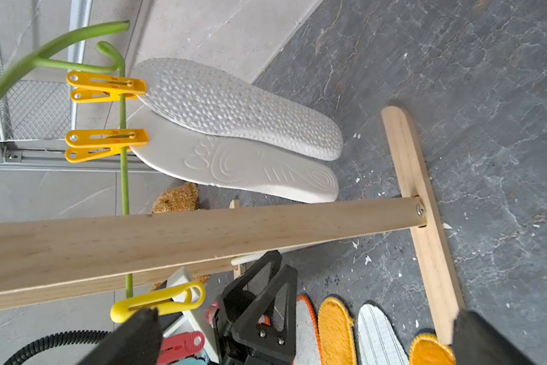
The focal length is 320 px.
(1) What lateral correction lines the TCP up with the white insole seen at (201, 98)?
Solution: 11 centimeters left
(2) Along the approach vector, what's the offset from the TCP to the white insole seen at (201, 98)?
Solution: about 23 centimeters
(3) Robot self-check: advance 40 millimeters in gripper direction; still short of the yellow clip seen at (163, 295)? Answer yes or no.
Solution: yes
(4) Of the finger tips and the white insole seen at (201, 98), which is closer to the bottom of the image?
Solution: the finger tips
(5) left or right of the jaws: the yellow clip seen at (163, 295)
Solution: left
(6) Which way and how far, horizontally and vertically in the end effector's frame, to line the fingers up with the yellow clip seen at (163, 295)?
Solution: 10 centimeters left / 10 centimeters down
